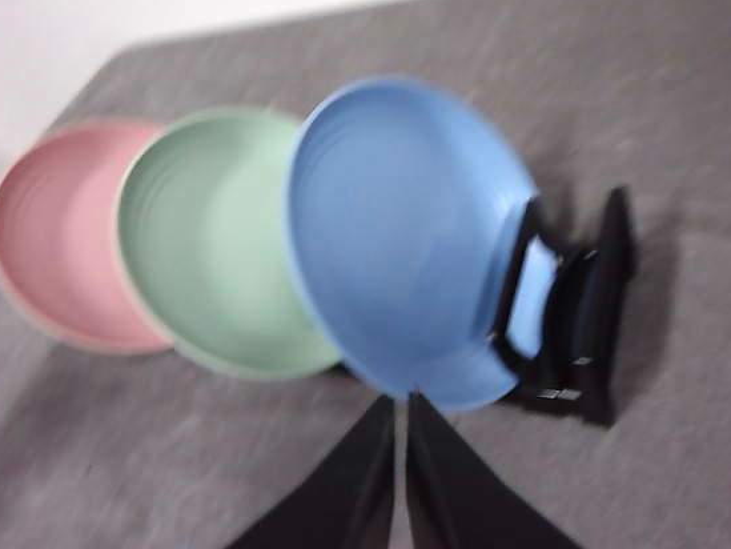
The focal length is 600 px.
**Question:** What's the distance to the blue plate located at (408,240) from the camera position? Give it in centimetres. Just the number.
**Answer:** 37.4

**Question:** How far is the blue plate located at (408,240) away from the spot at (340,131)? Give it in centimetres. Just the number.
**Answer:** 7.8

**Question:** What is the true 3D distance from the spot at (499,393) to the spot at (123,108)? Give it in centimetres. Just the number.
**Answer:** 77.0

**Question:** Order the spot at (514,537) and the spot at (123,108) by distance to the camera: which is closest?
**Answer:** spot at (514,537)

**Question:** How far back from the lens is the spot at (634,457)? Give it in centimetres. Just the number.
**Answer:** 32.9

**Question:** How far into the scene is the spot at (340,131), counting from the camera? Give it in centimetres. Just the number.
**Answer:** 35.2

